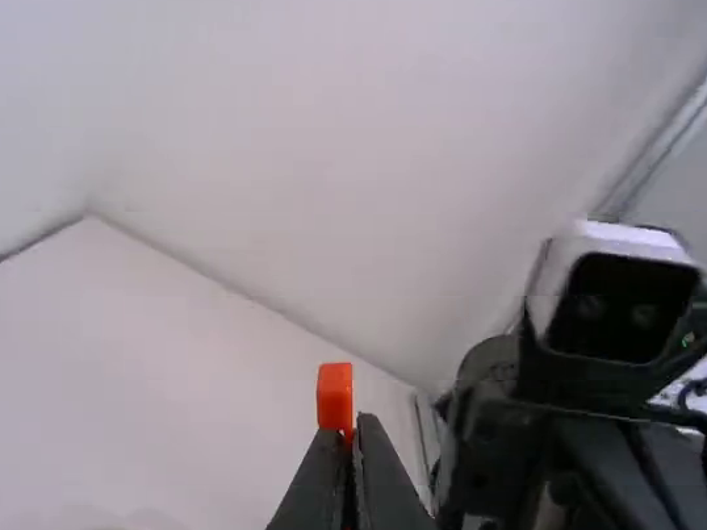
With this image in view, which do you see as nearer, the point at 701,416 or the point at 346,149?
the point at 701,416

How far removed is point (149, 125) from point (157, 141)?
0.029m

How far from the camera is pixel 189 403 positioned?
65.5 cm

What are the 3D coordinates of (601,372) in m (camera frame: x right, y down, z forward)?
(0.089, 0.039, 0.184)

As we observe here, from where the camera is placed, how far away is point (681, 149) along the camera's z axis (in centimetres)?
80.3

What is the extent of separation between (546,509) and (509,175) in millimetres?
774

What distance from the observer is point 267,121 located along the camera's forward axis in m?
0.858

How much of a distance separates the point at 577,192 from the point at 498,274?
194mm

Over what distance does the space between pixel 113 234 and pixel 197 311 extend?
0.225 meters

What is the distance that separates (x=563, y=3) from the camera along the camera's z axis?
780 millimetres

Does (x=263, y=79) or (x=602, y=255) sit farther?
(x=263, y=79)

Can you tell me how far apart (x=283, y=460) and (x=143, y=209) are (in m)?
0.529

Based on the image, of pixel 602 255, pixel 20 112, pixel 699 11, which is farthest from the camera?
pixel 699 11

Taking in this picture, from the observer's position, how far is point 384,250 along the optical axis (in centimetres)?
93.4

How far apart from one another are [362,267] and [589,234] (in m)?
0.783

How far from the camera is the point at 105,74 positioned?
2.409 feet

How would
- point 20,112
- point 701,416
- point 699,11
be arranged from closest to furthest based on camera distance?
point 701,416 → point 20,112 → point 699,11

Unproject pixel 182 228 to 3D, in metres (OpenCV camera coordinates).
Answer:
(-0.314, -0.068, 0.934)

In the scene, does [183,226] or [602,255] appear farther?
[183,226]

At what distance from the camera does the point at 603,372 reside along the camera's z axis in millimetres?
185

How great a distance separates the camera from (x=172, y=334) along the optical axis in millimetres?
756

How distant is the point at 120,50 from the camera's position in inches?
29.09

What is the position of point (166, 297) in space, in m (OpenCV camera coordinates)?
(-0.303, 0.053, 0.826)
